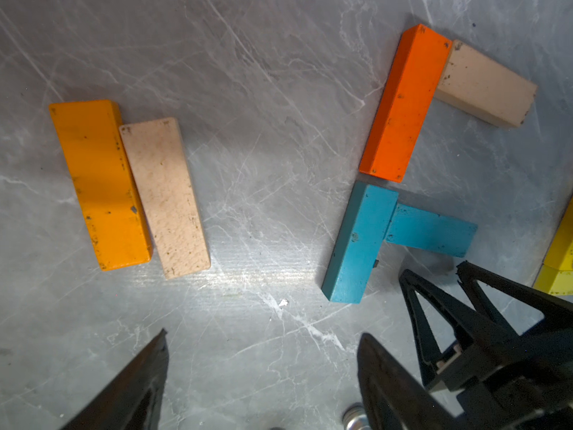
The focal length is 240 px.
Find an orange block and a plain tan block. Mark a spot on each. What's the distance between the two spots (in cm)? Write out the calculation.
Orange block: at (424, 48), depth ≈ 15.2 cm
Plain tan block: at (152, 139), depth ≈ 13.1 cm
Offset in the image plane ≈ 17.3 cm
Depth offset = 15.2 - 13.1 = 2.1 cm
Total distance = sqrt(offset in the image plane^2 + depth offset^2) = sqrt(17.3^2 + 2.1^2) = 17.4 cm
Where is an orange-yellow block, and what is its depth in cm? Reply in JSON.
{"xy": [87, 123], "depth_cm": 12.2}
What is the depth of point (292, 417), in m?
0.24
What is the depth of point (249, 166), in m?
0.16
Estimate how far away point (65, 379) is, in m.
0.17
